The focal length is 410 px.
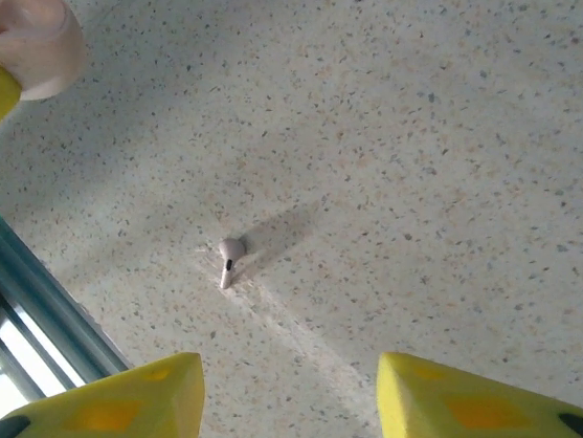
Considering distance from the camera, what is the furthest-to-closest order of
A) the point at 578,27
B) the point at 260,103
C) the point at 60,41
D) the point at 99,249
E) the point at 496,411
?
the point at 99,249 → the point at 260,103 → the point at 578,27 → the point at 60,41 → the point at 496,411

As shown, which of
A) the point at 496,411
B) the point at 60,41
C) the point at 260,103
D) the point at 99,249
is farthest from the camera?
the point at 99,249

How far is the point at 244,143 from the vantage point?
0.255 m

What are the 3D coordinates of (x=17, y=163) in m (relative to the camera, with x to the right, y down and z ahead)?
(-0.225, -0.045, 0.329)

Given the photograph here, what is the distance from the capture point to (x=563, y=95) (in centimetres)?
19.6

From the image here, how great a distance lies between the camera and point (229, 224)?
0.259 metres

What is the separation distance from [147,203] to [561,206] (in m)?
0.245

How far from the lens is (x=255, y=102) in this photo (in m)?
0.253

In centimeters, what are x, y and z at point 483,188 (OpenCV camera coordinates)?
(9.7, -1.6, 20.8)

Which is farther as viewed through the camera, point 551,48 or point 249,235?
point 249,235

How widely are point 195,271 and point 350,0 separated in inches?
7.45

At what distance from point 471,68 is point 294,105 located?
97 millimetres

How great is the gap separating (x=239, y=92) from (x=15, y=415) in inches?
8.79

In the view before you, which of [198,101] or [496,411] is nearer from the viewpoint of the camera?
[496,411]

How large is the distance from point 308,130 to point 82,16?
0.206m

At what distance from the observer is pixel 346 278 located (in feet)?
0.765

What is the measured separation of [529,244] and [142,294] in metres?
0.238

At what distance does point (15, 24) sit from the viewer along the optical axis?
0.398 feet

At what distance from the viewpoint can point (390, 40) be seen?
0.224m

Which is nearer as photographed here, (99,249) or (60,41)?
(60,41)

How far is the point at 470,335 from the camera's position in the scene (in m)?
0.210

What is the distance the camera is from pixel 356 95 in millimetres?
231

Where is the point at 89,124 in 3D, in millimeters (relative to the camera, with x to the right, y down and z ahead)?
(-151, -71, 301)
